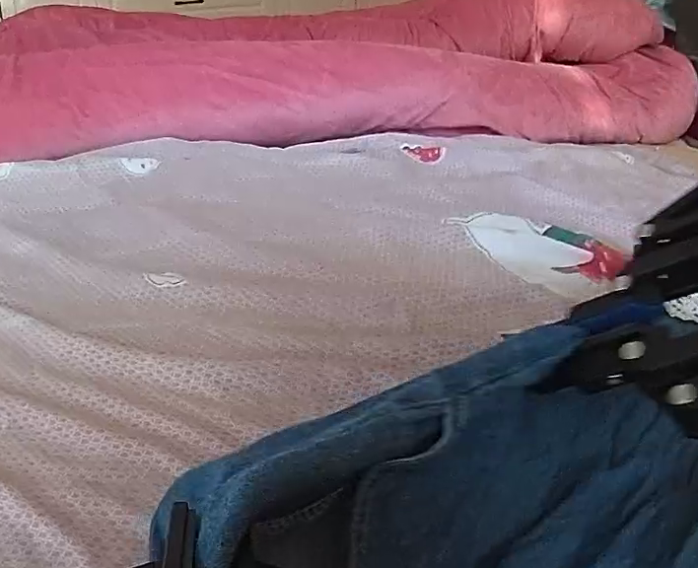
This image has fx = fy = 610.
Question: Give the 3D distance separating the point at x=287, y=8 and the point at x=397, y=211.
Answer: The distance is about 243.3 cm.

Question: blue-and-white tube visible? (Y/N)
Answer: N

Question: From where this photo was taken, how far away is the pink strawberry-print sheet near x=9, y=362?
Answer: The camera is 30.4 cm from the pink strawberry-print sheet near x=9, y=362.

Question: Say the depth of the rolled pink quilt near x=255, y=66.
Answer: The rolled pink quilt near x=255, y=66 sits about 66.2 cm away.

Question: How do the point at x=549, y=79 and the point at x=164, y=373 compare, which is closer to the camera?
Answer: That would be the point at x=164, y=373.

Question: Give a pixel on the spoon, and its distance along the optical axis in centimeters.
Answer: I can't see the spoon here.

